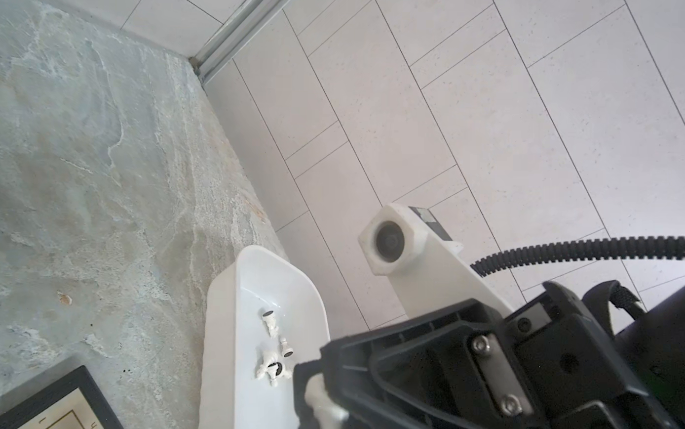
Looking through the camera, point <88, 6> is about 0.434 m away.
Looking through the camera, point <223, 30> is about 0.596 m away.
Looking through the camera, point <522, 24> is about 0.501 m away.
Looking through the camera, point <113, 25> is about 0.471 m away.
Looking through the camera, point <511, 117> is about 0.517 m away.
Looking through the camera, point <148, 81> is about 0.456 m away.
